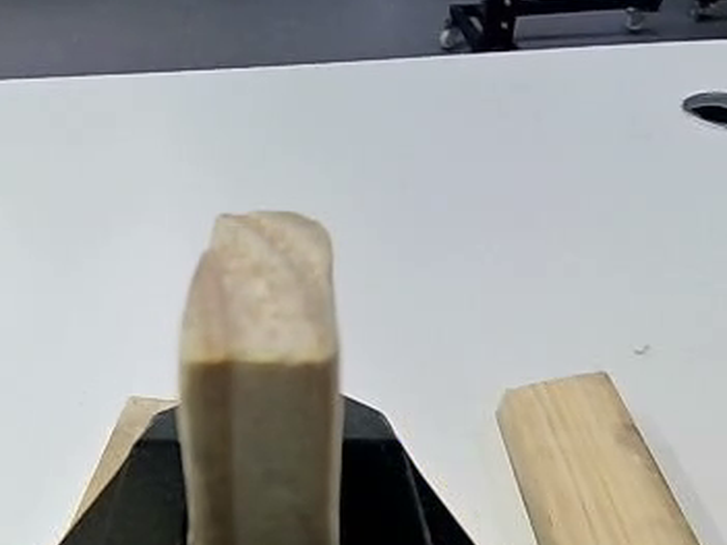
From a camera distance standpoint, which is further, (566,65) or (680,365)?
(566,65)

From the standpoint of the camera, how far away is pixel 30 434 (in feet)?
0.68

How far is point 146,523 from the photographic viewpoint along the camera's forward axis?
2.37 inches

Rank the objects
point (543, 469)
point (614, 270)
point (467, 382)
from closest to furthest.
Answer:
point (543, 469) → point (467, 382) → point (614, 270)

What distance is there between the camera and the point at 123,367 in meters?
0.23

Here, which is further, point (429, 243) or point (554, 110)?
point (554, 110)

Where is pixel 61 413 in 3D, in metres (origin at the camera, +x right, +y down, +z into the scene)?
(-0.110, 0.051, 0.214)

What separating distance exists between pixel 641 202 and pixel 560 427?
184mm

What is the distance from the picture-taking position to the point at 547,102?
1.403ft

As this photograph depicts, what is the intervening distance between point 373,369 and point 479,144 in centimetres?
19.4

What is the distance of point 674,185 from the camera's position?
1.154ft

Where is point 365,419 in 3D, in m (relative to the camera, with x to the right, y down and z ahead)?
(0.000, 0.019, 0.078)

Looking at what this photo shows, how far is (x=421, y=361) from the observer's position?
24.5cm

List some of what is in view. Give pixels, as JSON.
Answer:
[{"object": "crossbar", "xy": [264, 332]}]

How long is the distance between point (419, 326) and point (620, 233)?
117 mm

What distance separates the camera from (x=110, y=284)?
27.6 cm

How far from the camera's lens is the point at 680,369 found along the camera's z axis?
0.24m
